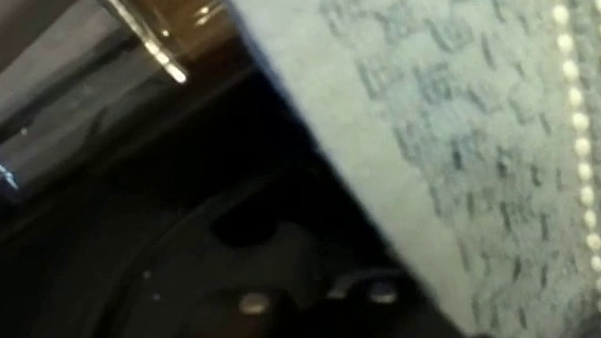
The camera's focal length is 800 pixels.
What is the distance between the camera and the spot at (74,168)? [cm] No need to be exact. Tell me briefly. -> Estimated at 16 cm.
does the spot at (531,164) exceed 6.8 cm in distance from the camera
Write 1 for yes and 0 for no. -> 1
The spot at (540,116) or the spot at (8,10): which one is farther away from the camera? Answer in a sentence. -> The spot at (8,10) is more distant.
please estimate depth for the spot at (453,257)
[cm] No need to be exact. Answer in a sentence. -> It's roughly 14 cm from the lens.
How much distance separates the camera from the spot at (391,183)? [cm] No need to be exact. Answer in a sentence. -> The spot at (391,183) sits about 13 cm away.
